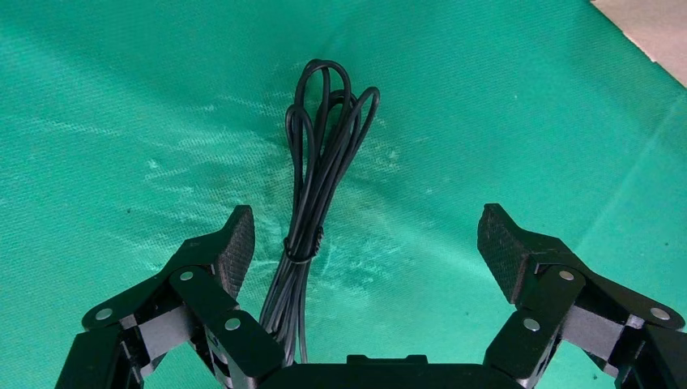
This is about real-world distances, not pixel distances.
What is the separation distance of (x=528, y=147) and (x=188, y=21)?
177 millimetres

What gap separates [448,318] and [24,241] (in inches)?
8.52

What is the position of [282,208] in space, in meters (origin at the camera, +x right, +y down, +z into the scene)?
(-0.031, 0.005, 0.171)

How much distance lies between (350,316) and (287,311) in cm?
3.9

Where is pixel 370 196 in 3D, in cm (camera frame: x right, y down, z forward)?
(1.3, -0.1, 17.9)

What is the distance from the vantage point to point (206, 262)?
105 mm

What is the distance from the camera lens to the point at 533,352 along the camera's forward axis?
73 millimetres

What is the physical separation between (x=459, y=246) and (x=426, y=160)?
57 millimetres

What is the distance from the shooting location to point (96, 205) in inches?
5.92

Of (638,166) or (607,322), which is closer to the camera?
(607,322)

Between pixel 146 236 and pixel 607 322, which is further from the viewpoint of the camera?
pixel 146 236

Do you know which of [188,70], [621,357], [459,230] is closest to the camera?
[621,357]

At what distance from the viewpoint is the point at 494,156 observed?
19.0cm

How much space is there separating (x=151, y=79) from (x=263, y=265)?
9.7 centimetres

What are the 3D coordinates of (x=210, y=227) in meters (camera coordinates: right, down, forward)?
(-0.063, 0.014, 0.165)

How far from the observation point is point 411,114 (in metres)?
0.172

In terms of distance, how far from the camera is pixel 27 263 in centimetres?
15.1

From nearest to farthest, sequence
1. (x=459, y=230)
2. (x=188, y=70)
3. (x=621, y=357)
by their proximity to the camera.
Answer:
(x=621, y=357) < (x=188, y=70) < (x=459, y=230)

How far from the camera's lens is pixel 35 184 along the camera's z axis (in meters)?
0.143

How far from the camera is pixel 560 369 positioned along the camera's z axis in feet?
0.834

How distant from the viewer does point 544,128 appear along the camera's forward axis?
19.3 centimetres

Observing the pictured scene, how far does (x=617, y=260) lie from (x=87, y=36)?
319mm

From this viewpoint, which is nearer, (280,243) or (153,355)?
(153,355)
